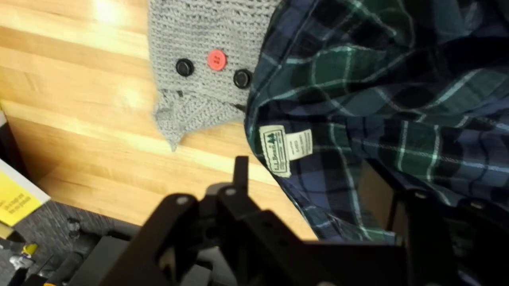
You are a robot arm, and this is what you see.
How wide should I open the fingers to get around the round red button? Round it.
Roughly 2 cm
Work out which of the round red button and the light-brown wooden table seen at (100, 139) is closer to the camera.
The round red button
